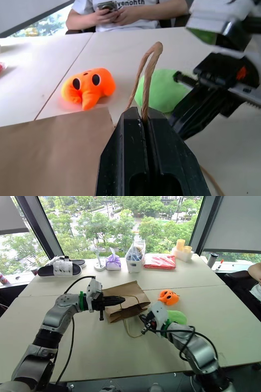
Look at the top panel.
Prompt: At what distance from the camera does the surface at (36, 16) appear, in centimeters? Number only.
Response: 110.1

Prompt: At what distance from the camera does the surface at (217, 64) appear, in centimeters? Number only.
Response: 19.4

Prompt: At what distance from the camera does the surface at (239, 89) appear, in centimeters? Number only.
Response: 18.4

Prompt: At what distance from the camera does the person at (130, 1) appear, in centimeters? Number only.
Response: 95.3

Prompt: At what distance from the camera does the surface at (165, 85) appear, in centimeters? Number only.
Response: 30.2

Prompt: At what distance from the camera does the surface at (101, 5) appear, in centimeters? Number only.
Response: 89.3

